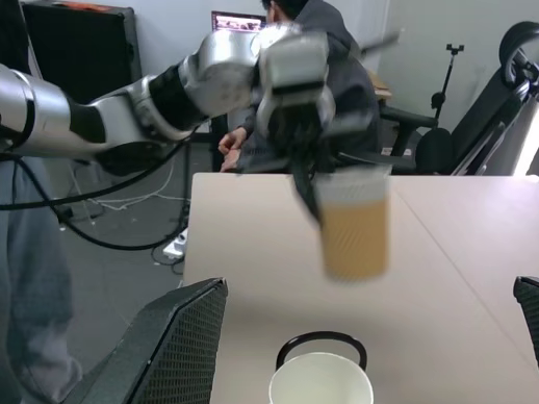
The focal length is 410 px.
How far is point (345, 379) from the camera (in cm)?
27.9
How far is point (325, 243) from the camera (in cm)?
36.0
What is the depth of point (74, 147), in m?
0.382
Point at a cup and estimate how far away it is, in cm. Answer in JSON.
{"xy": [352, 195], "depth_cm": 33.4}
